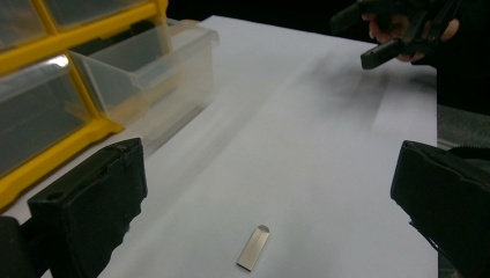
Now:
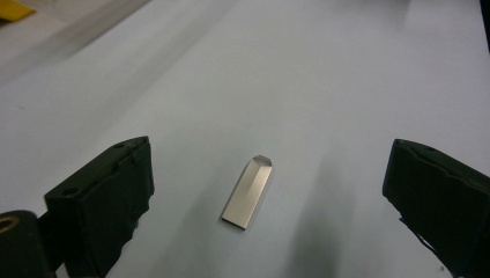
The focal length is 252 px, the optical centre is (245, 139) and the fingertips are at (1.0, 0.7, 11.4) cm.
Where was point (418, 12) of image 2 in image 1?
[385, 116]
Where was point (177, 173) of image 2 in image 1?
[211, 234]
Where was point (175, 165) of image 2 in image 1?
[210, 229]
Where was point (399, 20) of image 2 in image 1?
[370, 121]
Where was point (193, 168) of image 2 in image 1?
[221, 232]
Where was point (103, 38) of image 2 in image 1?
[168, 143]
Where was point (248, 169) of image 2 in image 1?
[255, 233]
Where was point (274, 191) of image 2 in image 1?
[270, 249]
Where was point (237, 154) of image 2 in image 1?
[248, 224]
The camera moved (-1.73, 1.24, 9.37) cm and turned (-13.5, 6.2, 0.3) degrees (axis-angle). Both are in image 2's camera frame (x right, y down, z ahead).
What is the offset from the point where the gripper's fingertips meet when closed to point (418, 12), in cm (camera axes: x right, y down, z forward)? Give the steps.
Same point in image 1: (385, 116)
Lens distortion: small
Corrected for the turn = (385, 116) rotated by (13.5, -6.2, -0.3) degrees = (357, 56)
Disparity in x = 357 - 418 = -61 px
Pixels from centre = 357 - 245 = 112 px
Depth = (focal length * move right - pixels from centre * move ahead) / disparity = (252 * (-1.73) - 112 * 9.37) / (-61) = (-435.96 - 1049.44) / (-61) = -1485.4 / (-61) = 24.4 cm
Right of the camera ~ 17.0 cm
Down from the camera ~ -12.4 cm
Offset = (right, down, depth) - fingertips = (17.0, -12.4, 24.4) - (1.0, 0.7, 11.4) = (16.0, -13.1, 13.0) cm
Is that point where the fingertips would close? no
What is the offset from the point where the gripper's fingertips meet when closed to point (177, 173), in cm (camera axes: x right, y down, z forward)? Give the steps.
Same point in image 1: (211, 234)
Lens distortion: small
Corrected for the turn = (211, 234) rotated by (13.5, -6.2, -0.3) degrees = (186, 172)
Disparity in x = 186 - 177 = 9 px, too small to triangulate
Estimated depth ~ 12.9 cm
Right of the camera = (x - centre x) * depth / focal length = (177 - 245) * 12.9 / 252 = -3.5 cm
Down from the camera = (y - centre y) * depth / focal length = (173 - 139) * 12.9 / 252 = 1.7 cm
Offset = (right, down, depth) - fingertips = (-3.5, 1.7, 12.9) - (1.0, 0.7, 11.4) = (-4.5, 1.0, 1.5) cm
Is that point where the fingertips would close? maybe
